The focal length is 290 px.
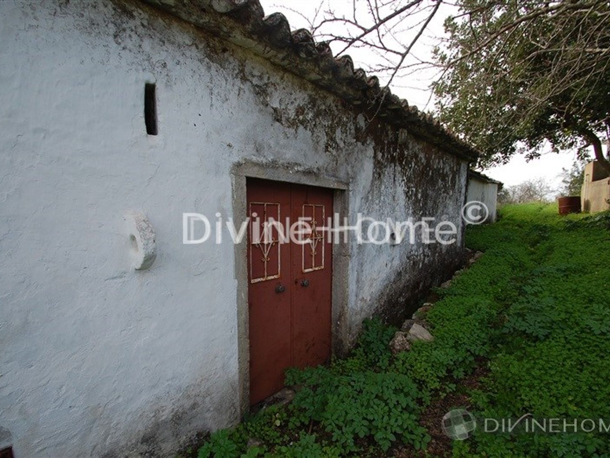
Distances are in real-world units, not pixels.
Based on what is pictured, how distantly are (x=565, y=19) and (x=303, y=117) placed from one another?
2983mm

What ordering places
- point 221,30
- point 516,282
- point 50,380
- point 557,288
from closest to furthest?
1. point 50,380
2. point 221,30
3. point 557,288
4. point 516,282

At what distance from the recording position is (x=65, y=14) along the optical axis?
1.61 meters

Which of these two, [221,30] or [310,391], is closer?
[221,30]

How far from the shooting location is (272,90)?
2.59 meters

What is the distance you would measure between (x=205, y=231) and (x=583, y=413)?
346cm

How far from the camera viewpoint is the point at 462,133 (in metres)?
7.04

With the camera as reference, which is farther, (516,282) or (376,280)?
(516,282)

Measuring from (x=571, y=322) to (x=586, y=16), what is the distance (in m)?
3.42

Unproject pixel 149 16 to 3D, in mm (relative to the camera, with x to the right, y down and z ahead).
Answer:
(-989, -1359, 1894)

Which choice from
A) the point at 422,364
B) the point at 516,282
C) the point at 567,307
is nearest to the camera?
the point at 422,364

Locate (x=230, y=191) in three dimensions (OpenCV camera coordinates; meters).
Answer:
(-0.60, -0.30, 2.37)

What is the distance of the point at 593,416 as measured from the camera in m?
2.25

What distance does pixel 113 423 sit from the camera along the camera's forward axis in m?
1.88

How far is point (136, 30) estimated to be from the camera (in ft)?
6.06

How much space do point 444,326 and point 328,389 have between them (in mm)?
2121

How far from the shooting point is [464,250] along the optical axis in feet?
25.1

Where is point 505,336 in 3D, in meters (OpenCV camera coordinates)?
(2.57, 1.37, 3.54)

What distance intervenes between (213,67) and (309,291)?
2.36 meters

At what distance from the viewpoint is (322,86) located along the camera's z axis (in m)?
3.04

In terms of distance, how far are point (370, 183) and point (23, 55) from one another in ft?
11.0

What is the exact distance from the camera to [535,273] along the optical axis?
550cm

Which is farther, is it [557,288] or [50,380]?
[557,288]
